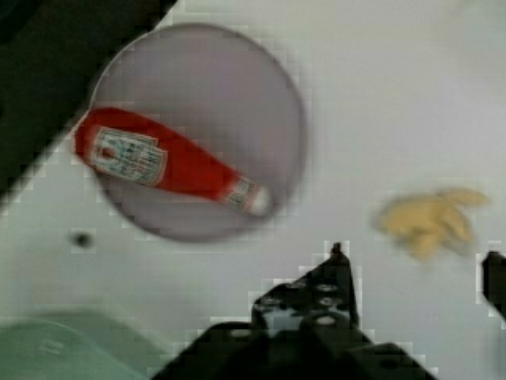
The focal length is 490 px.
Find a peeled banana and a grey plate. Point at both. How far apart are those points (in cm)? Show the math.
Peeled banana: at (429, 220), depth ≈ 56.9 cm
Grey plate: at (212, 78), depth ≈ 55.5 cm
Offset in the image plane ≈ 29.8 cm
Depth offset = 56.9 − 55.5 = 1.4 cm
Straight-line distance = √(offset in the image plane² + depth offset²) = √(29.8² + 1.4²) = 29.8 cm
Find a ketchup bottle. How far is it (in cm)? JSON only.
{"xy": [168, 167], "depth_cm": 52.5}
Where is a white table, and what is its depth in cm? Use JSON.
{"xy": [473, 95], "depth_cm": 57.6}
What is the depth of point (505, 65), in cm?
57.8
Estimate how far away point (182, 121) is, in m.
0.559
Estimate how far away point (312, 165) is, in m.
0.565
